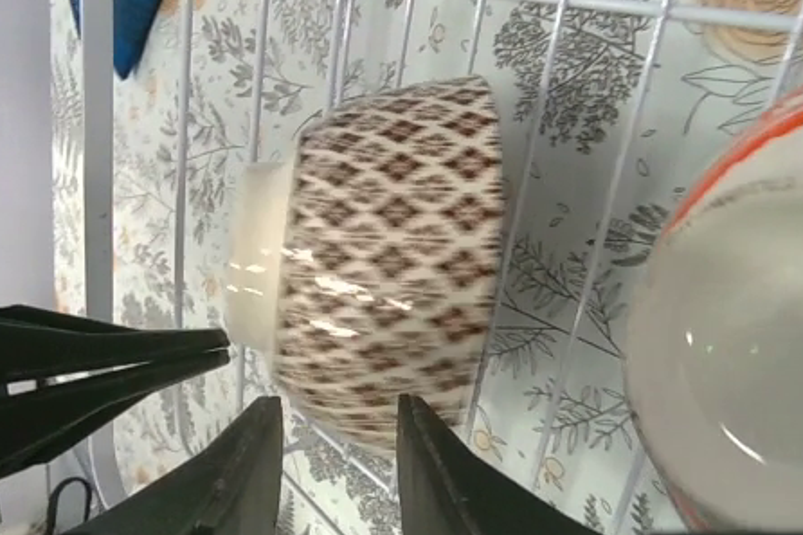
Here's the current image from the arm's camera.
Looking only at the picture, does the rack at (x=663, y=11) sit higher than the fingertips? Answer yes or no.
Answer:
Yes.
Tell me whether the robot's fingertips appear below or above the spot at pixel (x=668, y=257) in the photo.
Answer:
In the photo, the robot's fingertips are below the spot at pixel (x=668, y=257).
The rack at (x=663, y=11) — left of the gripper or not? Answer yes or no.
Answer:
No
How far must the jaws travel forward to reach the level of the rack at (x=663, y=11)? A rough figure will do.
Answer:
11 centimetres or so.
